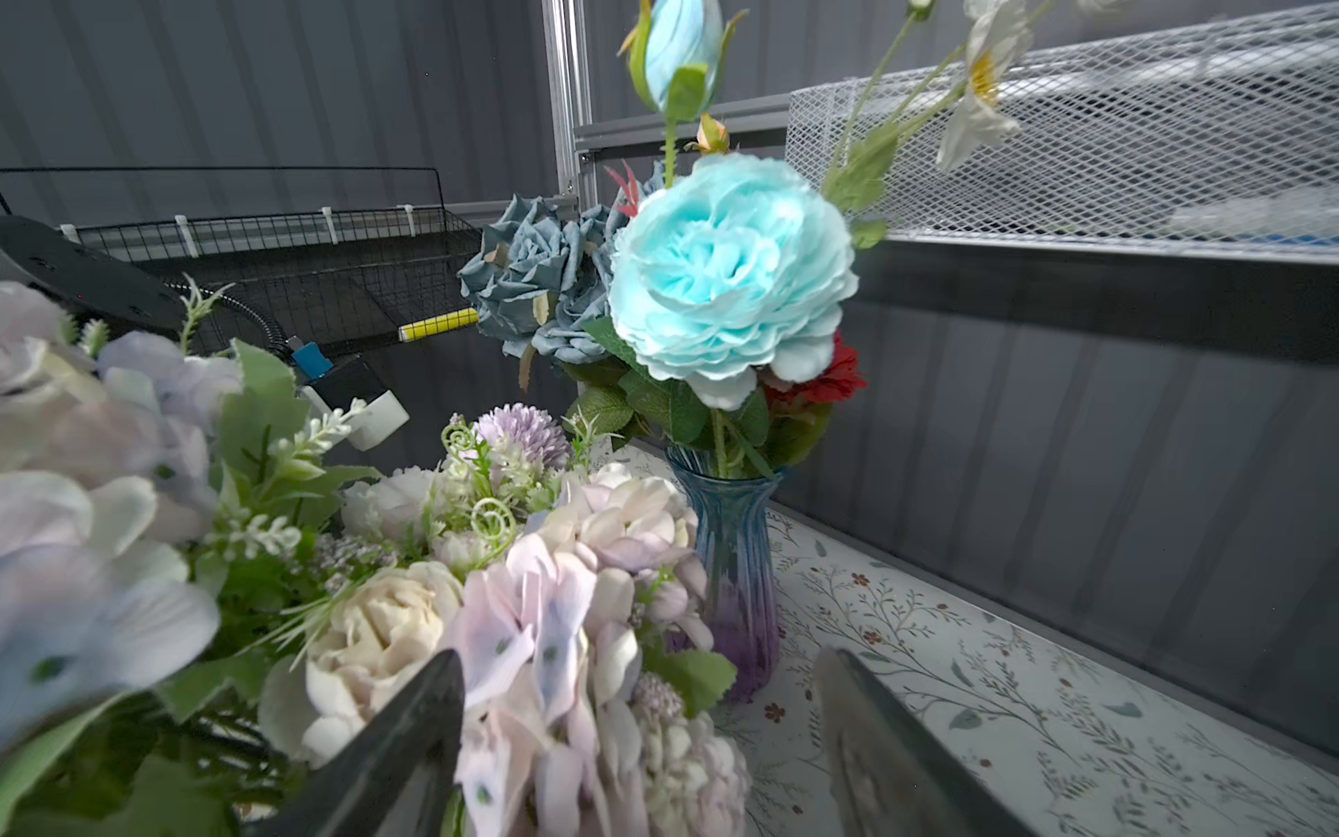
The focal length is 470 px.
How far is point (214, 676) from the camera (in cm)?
10.6
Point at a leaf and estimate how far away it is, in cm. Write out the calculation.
Pixel: (197, 684)
Edges: (161, 700), (267, 672)
Size in pixels = √((267 − 161)² + (700 − 672)²) = 110 px
True size ≈ 2.5 cm
Depth = focal length × true size ÷ size in pixels = 470 × 2.5 ÷ 110 = 10.7 cm
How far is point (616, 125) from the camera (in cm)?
67.8
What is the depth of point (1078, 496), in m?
0.439
